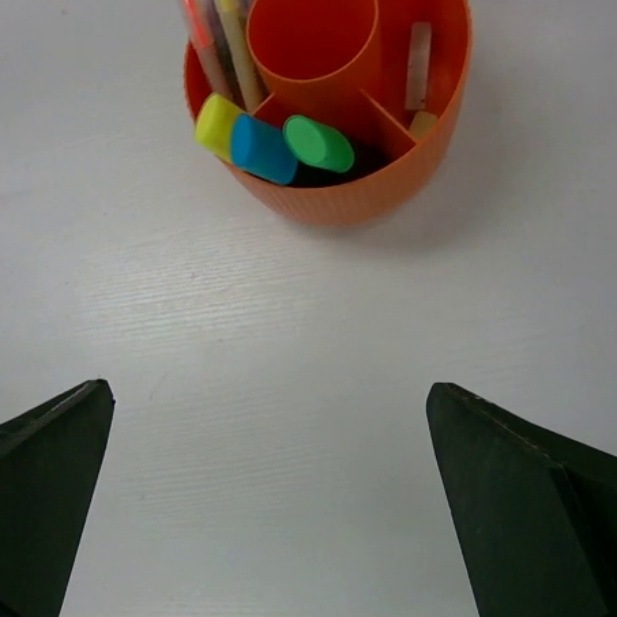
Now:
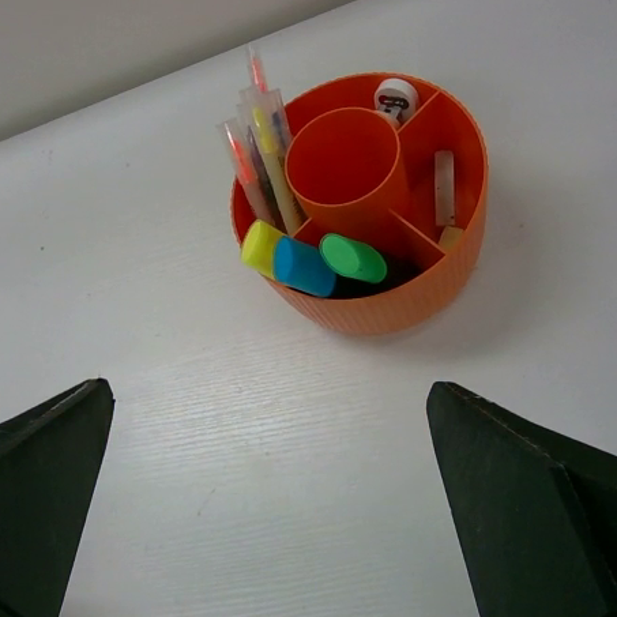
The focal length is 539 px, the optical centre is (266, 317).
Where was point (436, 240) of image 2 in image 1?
[407, 126]
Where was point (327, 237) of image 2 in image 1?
[292, 119]
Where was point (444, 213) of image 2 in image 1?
[416, 94]
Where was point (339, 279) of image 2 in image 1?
[302, 167]
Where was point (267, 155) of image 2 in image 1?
[226, 15]
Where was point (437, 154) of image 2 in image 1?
[415, 25]
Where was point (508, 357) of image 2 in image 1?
[466, 252]
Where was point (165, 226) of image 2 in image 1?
[109, 91]
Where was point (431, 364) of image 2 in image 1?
[392, 256]
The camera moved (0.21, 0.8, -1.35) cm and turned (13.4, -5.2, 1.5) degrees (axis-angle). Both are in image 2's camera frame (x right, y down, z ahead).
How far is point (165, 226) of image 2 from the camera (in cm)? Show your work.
Same point in image 1: (109, 91)
Lens distortion: small
Corrected for the turn = (109, 91) rotated by (-13.4, 5.2, -1.5) degrees = (165, 235)
Disparity in y = 235 - 226 = 9 px, too small to triangulate
Depth by eye: about 46.3 cm
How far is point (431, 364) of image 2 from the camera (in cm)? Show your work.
Same point in image 1: (392, 256)
Lens distortion: small
Corrected for the turn = (392, 256) rotated by (-13.4, 5.2, -1.5) degrees = (445, 379)
Disparity in y = 379 - 364 = 15 px
Pixels from centre = 379 - 317 = 62 px
Depth = (focal length * move down - pixels from centre * move ahead) / disparity = (539 * 0.8 - 62 * (-1.35)) / 15 = (431.2 - (-83.7)) / 15 = 514.9 / 15 = 34.3 cm
